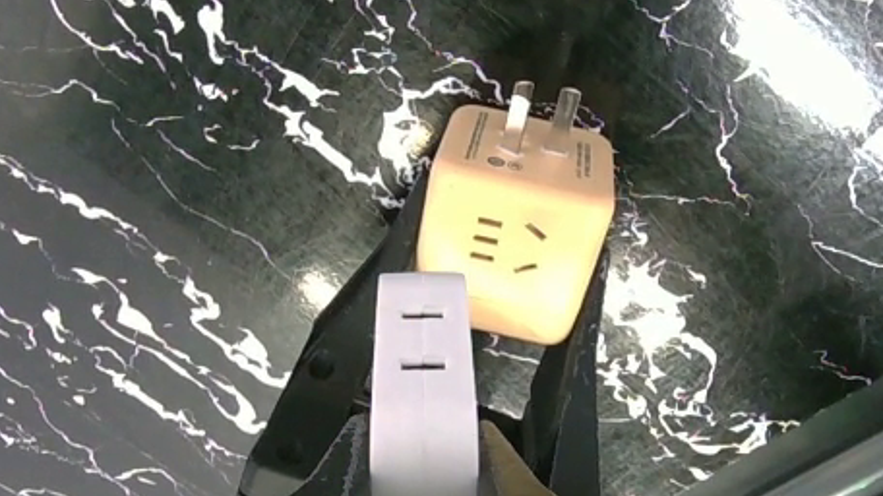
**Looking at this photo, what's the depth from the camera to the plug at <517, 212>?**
~23.0 cm

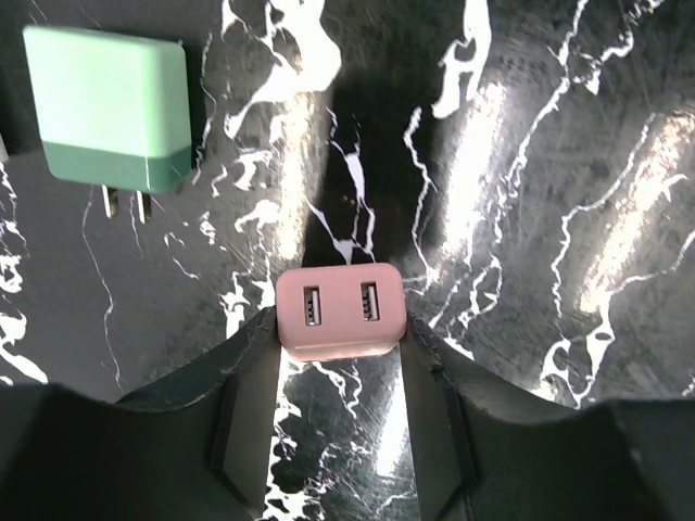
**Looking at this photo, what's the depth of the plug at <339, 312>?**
~12.9 cm

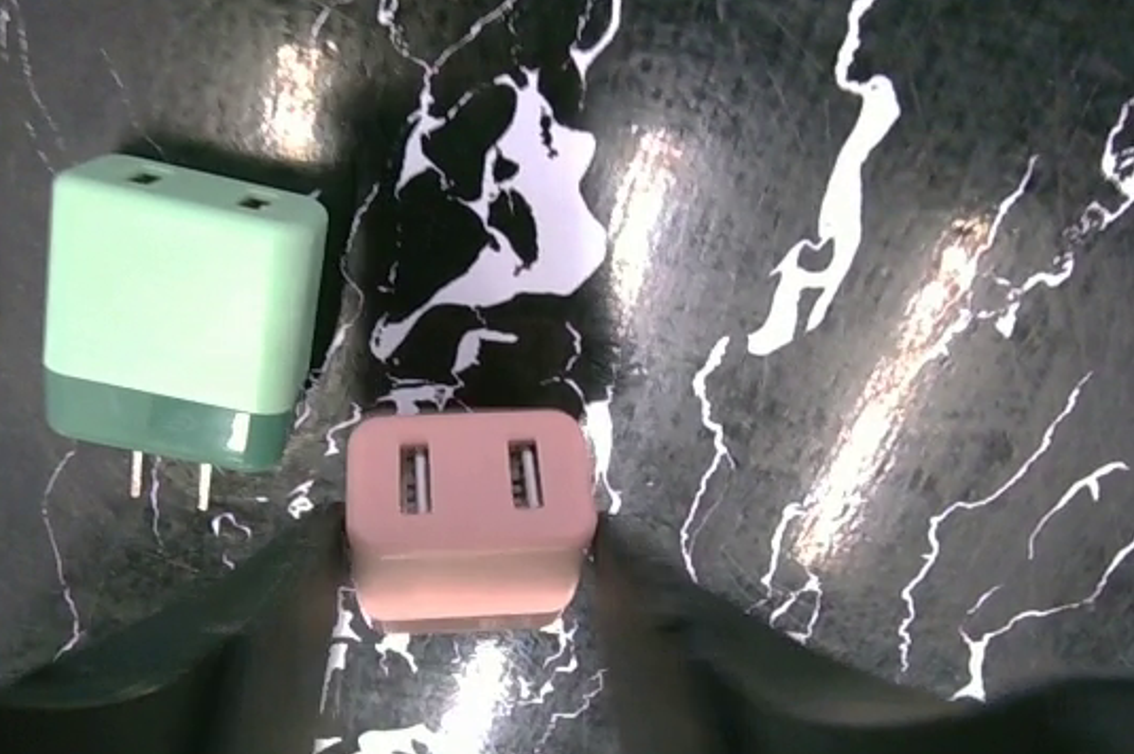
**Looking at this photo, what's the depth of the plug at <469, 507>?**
~13.0 cm

